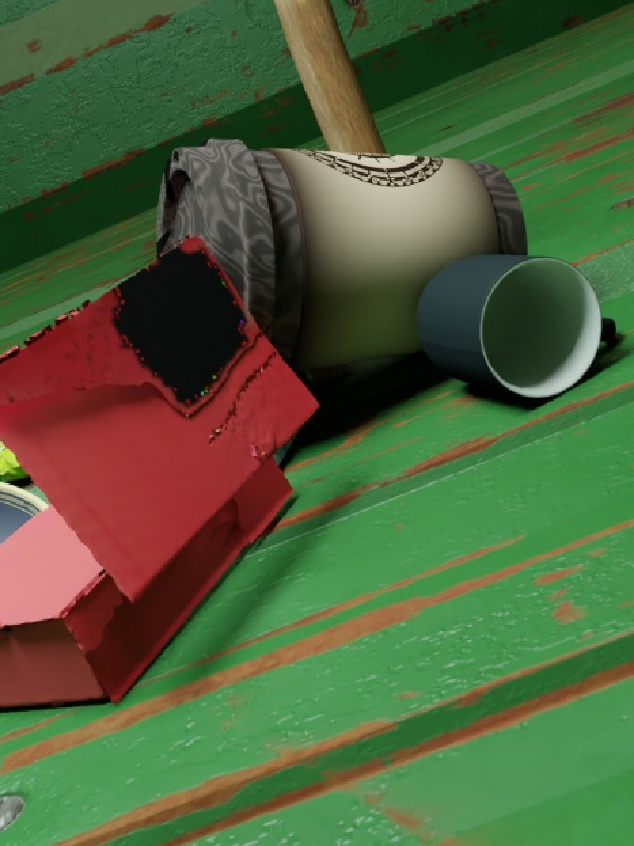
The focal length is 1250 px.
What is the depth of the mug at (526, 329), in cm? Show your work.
Edges: (416, 327), (613, 327)
Physical span across the line of sight ~ 12.5 cm
Span in the image = 613 - 416 = 197 px
Distance from the camera = focal length * physical span / span in the image = 1250 * 12.5 / 197 = 79.3 cm
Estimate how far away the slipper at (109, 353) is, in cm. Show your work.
Edges: (24, 385), (176, 386)
Physical span across the line of sight ~ 13.8 cm
Span in the image = sqrt((176 - 24)**2 + (386 - 385)**2) = 152 px
Distance from the camera = focal length * physical span / span in the image = 1250 * 13.8 / 152 = 113.5 cm
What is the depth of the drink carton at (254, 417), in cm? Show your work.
Edges: (205, 447), (292, 370)
Physical span across the line of sight ~ 8.2 cm
Span in the image = sqrt((292 - 205)**2 + (447 - 370)**2) = 116 px
Distance from the camera = focal length * physical span / span in the image = 1250 * 8.2 / 116 = 88.4 cm
